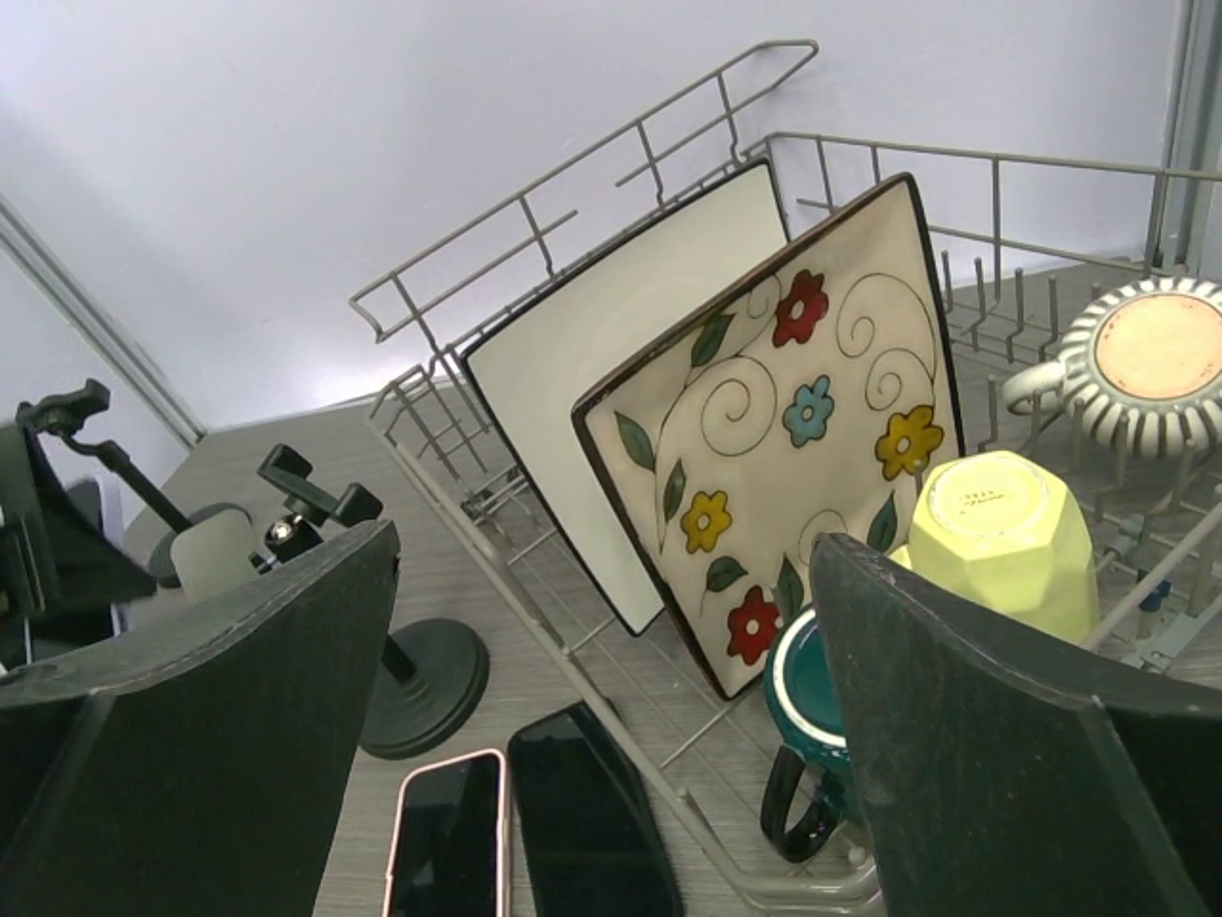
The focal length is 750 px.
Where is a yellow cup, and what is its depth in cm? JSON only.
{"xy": [999, 535], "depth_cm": 30.9}
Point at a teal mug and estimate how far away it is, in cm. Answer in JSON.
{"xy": [804, 705], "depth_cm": 31.0}
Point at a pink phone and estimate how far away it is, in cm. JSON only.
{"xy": [447, 868], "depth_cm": 43.2}
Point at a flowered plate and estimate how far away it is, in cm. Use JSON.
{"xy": [778, 421], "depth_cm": 37.5}
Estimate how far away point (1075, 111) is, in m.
0.626
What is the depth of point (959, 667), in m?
0.084
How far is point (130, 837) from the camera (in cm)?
7.0
